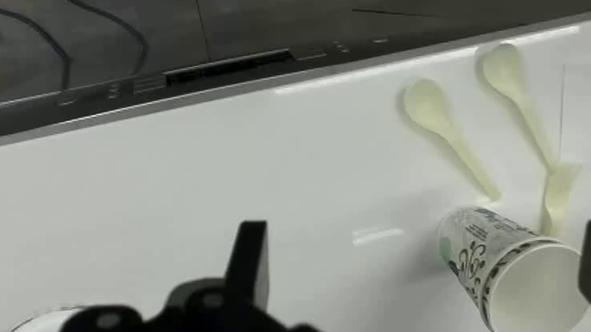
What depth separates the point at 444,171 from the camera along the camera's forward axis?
1.710ft

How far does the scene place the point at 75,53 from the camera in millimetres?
1284

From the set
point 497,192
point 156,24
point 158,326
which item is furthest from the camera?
point 156,24

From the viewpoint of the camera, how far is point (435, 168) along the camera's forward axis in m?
0.52

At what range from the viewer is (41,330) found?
1.578ft

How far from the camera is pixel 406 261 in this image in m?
0.54

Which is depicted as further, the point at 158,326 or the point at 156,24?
the point at 156,24

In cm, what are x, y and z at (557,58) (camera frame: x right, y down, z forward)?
(23.1, -9.5, 50.8)

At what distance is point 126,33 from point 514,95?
98.9 cm

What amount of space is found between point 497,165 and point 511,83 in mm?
76

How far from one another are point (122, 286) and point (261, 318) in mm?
416

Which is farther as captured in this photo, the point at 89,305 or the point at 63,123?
the point at 89,305

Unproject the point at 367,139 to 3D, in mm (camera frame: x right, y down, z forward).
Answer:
(62, -23, 500)

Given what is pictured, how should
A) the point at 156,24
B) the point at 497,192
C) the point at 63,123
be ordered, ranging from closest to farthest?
the point at 63,123 < the point at 497,192 < the point at 156,24

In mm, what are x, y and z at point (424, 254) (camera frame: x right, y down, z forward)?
(121, 83, 543)

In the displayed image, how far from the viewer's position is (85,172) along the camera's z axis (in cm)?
46.6

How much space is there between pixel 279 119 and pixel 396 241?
16.0cm

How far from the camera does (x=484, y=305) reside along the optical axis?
42.9 cm

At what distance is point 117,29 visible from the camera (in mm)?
1285

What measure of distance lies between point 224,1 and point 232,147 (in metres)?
0.91

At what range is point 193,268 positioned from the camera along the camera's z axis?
0.50m

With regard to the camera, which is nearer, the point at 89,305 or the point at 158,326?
the point at 158,326

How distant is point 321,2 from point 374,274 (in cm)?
93.3
